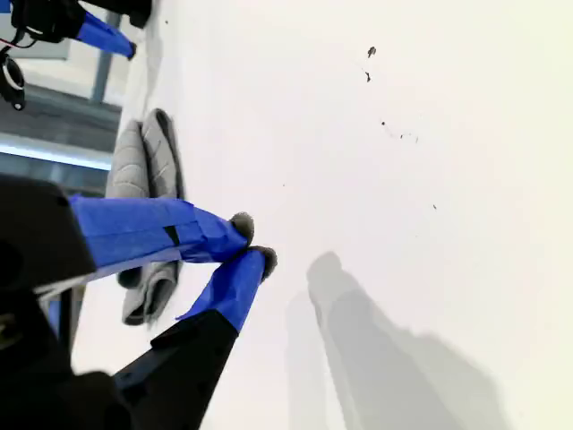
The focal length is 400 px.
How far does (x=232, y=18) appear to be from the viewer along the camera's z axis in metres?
0.256

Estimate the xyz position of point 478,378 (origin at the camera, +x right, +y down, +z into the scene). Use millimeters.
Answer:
(45, 39, 97)

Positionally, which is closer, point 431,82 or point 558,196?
point 558,196

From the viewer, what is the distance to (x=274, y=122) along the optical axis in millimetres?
191

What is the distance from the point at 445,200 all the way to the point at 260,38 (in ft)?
0.495

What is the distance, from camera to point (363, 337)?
0.128 metres

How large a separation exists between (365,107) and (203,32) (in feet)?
0.679

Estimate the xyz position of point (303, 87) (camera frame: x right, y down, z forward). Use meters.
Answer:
(0.006, -0.055, 0.174)

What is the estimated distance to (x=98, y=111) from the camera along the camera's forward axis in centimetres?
257.7

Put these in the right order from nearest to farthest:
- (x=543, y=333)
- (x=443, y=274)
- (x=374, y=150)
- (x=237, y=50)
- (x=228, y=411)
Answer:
1. (x=543, y=333)
2. (x=443, y=274)
3. (x=374, y=150)
4. (x=228, y=411)
5. (x=237, y=50)

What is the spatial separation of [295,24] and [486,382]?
0.534 ft

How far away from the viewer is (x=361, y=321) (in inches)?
5.11

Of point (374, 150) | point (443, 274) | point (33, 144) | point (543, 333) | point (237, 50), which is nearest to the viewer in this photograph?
point (543, 333)

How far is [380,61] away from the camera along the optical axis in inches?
5.41

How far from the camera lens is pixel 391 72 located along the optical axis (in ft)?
0.435

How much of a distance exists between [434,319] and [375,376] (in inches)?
1.12

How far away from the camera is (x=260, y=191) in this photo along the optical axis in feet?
0.636

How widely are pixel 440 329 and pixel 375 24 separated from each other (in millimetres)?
103

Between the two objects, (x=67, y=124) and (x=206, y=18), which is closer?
(x=206, y=18)

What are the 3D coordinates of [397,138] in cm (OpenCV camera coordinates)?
(3.4, -2.4, 12.7)

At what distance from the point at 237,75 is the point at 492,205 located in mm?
176

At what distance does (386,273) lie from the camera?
0.124 meters

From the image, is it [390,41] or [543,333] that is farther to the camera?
[390,41]
